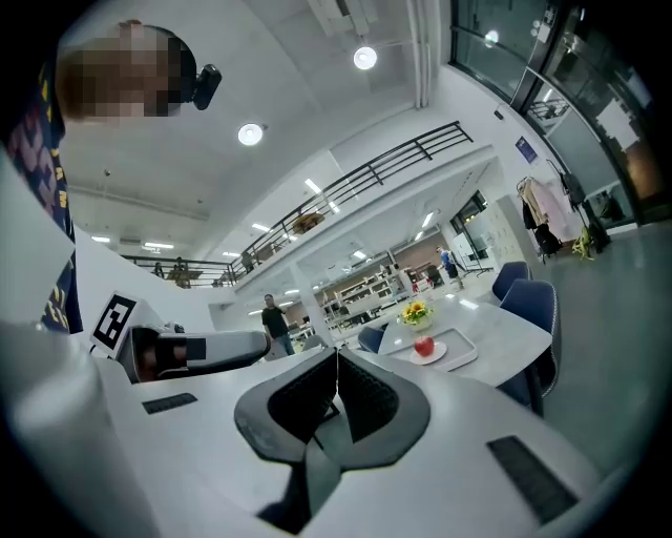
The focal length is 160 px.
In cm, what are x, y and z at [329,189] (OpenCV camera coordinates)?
(-19.7, -206.0, 367.0)

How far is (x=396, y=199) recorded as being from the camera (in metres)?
2.903

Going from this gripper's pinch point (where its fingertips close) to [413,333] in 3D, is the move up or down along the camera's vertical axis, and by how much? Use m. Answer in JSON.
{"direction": "down", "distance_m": 0.321}

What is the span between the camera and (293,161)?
12.126ft

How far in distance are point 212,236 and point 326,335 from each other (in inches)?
198.10

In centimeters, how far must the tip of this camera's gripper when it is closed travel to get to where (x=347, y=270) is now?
330.7

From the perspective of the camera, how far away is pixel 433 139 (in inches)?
106.42

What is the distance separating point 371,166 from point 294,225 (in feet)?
7.856

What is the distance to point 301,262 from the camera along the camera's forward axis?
3.902 metres

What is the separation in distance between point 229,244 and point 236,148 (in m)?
3.359

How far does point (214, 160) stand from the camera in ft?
9.462

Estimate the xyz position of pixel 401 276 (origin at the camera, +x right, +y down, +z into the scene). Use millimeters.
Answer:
(1270, 85, 2990)

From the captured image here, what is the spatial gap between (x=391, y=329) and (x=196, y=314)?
9.440ft

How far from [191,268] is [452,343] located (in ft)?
17.937

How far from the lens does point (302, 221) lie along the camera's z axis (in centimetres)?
387.9

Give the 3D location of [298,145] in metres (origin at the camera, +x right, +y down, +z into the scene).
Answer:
(-0.986, -3.268, 3.378)

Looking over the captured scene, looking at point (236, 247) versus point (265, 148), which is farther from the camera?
point (236, 247)

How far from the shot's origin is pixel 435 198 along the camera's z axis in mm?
3769

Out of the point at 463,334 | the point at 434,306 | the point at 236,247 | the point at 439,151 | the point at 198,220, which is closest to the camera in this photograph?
the point at 463,334

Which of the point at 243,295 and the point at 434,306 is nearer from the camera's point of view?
the point at 434,306

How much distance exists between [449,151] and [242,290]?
21.133 ft

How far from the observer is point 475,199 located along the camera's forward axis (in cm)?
382.2

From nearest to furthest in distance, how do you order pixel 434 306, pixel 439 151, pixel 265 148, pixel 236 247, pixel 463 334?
pixel 463 334 < pixel 434 306 < pixel 439 151 < pixel 265 148 < pixel 236 247

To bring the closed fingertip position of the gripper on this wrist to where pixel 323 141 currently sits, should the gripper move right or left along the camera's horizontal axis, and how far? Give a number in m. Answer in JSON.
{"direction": "left", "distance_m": 0.339}

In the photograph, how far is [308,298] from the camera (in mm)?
3539

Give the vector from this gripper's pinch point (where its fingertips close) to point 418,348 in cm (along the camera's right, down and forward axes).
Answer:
(32.4, 24.3, 43.9)

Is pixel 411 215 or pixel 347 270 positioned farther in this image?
pixel 411 215
